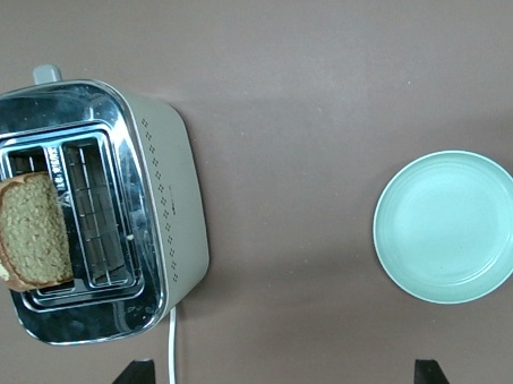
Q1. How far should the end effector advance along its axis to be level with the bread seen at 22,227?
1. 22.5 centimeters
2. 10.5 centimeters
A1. 1.

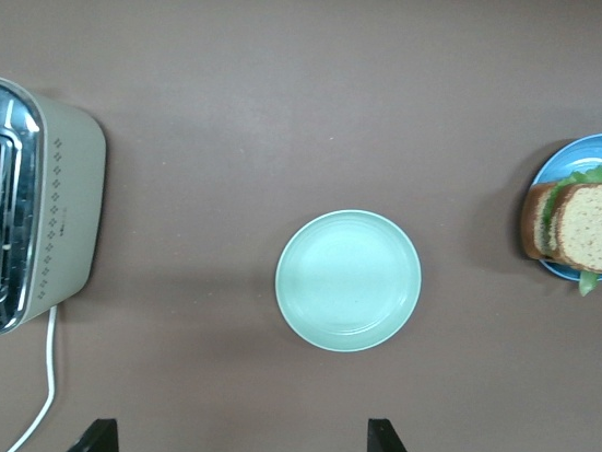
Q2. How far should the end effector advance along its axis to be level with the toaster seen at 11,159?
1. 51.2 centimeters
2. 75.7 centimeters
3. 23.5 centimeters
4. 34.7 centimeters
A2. 3.

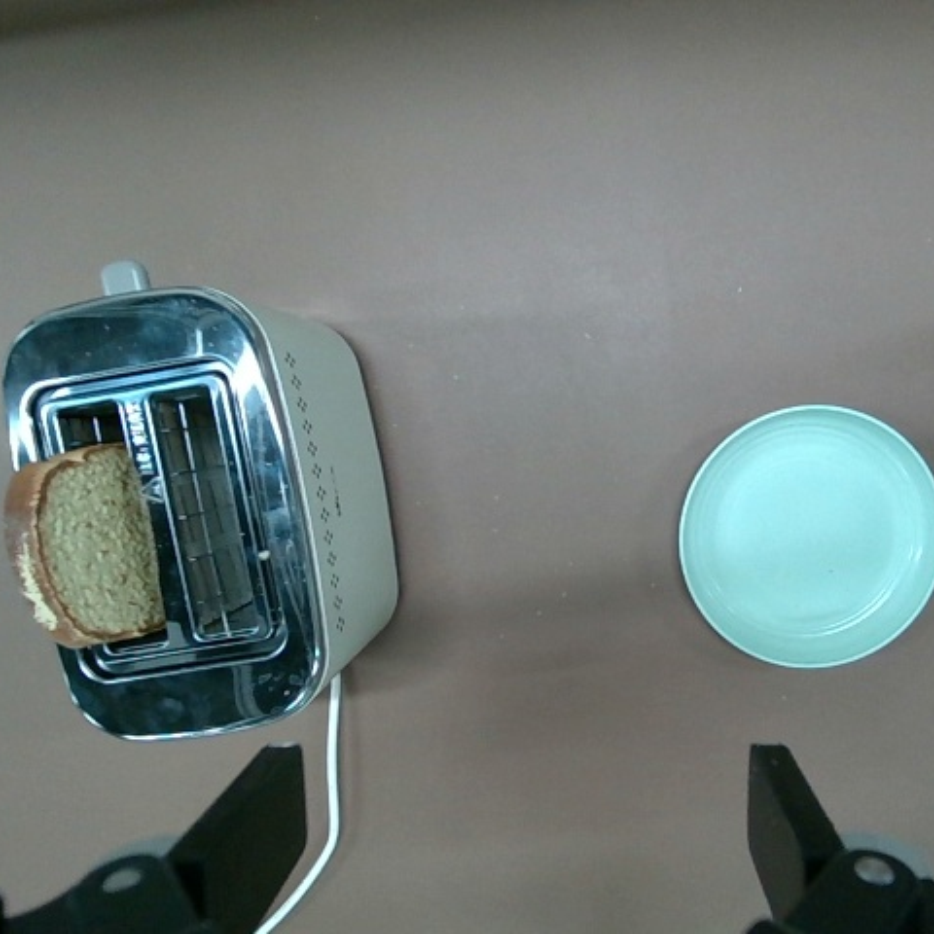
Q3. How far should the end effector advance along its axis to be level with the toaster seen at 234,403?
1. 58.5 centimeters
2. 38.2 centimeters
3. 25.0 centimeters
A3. 3.

